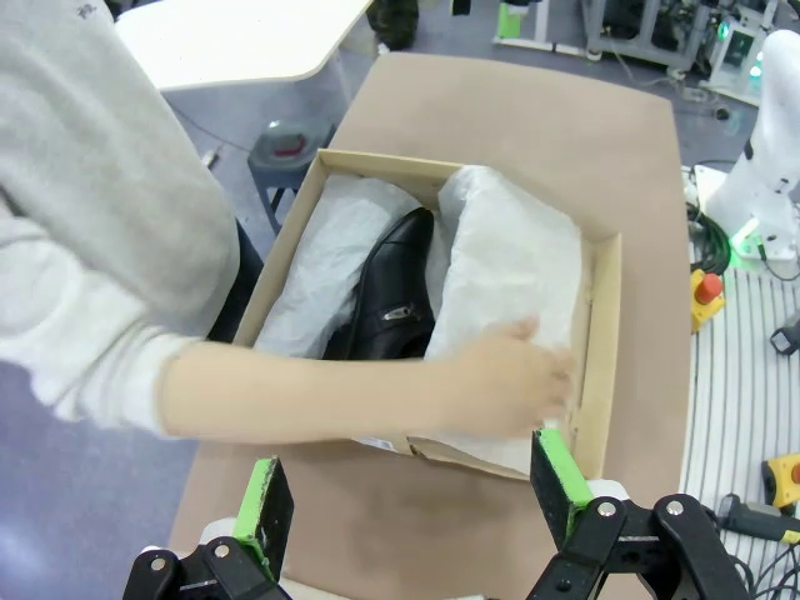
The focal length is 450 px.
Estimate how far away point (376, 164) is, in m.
0.57
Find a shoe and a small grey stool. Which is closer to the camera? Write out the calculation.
Shoe: at (390, 328), depth ~ 48.9 cm
Small grey stool: at (284, 150), depth ~ 142.6 cm
Compare the depths: 48.9 < 142.6
Closer to the camera: shoe
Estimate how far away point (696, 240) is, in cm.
69.9
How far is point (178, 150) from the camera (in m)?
0.51
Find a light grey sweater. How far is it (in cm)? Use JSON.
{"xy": [120, 250], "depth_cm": 44.1}
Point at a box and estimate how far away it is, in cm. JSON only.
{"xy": [595, 319], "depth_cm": 54.1}
